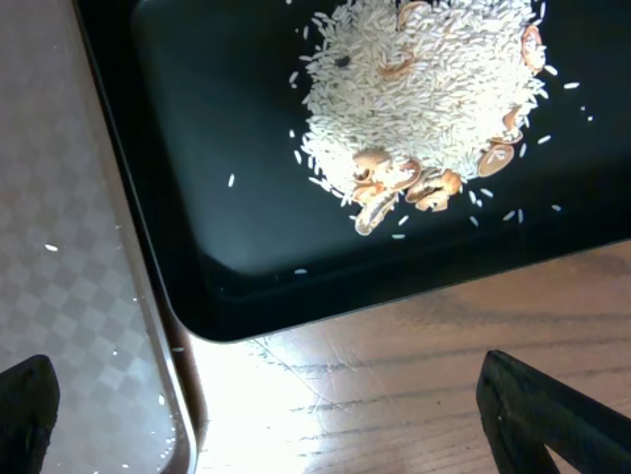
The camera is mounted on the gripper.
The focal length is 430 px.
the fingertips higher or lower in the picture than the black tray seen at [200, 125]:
lower
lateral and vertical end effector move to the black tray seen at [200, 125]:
32mm to the left, 30mm up
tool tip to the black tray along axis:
157mm
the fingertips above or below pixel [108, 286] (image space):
below
